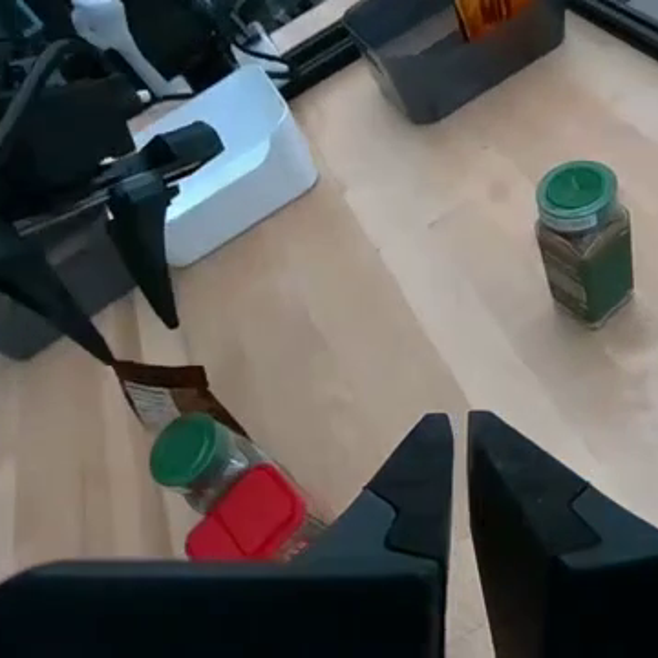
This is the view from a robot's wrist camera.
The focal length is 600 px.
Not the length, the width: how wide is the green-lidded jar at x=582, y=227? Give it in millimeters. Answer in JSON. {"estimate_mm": 51}
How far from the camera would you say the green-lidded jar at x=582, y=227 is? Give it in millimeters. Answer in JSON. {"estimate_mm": 323}
